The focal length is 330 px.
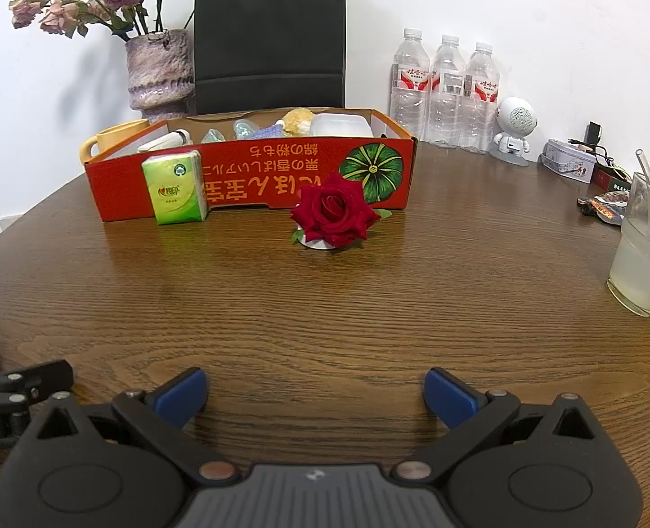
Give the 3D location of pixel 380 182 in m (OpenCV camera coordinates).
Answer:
(0.051, -0.075, 0.300)

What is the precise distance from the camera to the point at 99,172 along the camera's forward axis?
271 millimetres

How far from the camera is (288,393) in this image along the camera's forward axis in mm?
148

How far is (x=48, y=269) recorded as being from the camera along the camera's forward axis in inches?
9.20

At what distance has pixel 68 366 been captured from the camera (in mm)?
134

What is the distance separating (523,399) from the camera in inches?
5.52

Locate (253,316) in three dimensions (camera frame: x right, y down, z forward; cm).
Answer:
(-4.2, 3.0, 19.1)

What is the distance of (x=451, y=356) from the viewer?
167 mm

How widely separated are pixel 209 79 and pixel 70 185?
304 millimetres

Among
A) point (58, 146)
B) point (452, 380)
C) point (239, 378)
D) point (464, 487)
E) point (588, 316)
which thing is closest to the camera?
point (464, 487)

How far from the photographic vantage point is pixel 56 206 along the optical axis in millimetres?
370

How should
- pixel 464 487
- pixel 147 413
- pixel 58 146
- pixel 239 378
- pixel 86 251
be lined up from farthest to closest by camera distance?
pixel 58 146, pixel 86 251, pixel 239 378, pixel 147 413, pixel 464 487

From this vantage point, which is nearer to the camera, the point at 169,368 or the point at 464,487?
the point at 464,487

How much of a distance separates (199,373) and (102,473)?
0.084 m

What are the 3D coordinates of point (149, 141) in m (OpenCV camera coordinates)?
(-0.244, -0.177, 0.401)

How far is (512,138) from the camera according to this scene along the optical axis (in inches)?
21.55

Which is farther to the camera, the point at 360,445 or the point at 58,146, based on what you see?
the point at 58,146

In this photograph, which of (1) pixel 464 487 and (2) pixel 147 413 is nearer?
(1) pixel 464 487

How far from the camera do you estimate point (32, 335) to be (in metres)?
0.165

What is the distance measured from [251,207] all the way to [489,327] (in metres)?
0.238

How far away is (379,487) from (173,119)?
21.32 inches

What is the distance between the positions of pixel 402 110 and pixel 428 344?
0.509 m

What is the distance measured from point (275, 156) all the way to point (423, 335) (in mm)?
194
